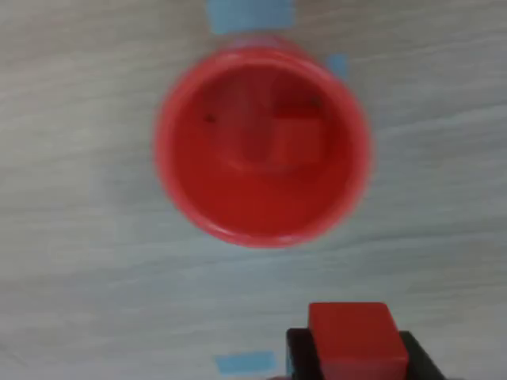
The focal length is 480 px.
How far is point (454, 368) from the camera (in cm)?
37.5
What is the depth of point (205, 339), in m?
0.37
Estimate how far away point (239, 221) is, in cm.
24.8
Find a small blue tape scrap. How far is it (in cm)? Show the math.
Pixel: (231, 16)
Edge pixels: (208, 17), (294, 17)
Span in the image = 294 - 208 = 86 px
Actual span: about 4.5 cm
Distance from the camera = focal length * actual span / span in the image = 480 * 4.5 / 86 = 25.1 cm
